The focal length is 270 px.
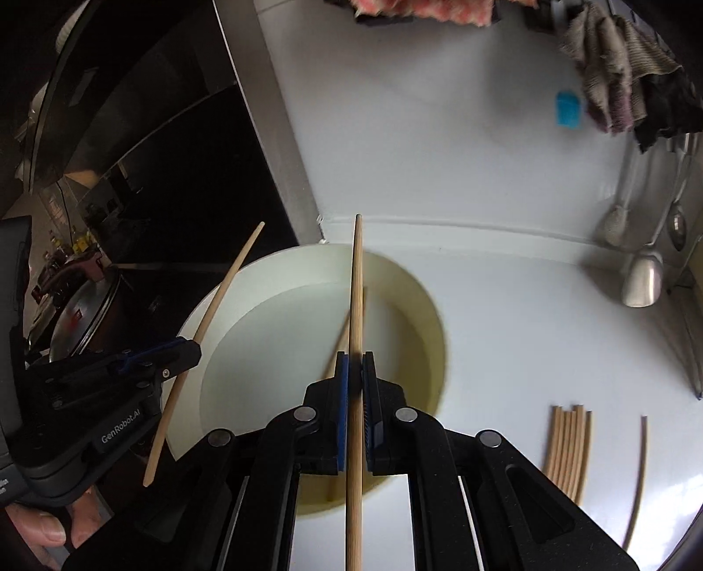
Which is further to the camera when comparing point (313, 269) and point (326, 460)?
point (313, 269)

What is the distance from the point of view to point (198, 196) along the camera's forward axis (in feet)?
1.16

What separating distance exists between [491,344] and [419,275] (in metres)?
0.14

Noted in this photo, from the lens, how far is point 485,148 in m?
0.27

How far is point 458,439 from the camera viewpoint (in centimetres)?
7.2

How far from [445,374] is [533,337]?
17.0 centimetres

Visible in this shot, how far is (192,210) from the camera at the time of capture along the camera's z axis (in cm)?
38.3

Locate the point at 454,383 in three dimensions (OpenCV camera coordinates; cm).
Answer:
(10.4, 8.9, 25.7)

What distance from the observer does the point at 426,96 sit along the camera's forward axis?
244mm

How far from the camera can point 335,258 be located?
31.9 centimetres

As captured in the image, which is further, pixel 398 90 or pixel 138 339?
pixel 138 339

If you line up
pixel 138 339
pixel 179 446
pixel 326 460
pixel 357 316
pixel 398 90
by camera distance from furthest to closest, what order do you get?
pixel 138 339 → pixel 398 90 → pixel 179 446 → pixel 357 316 → pixel 326 460

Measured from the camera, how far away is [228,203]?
1.146ft

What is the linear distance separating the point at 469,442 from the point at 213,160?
0.39 meters

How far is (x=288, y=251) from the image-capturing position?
32.0 cm

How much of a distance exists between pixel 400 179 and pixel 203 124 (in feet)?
0.91

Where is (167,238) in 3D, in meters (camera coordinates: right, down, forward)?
(-0.404, -0.128, 0.474)
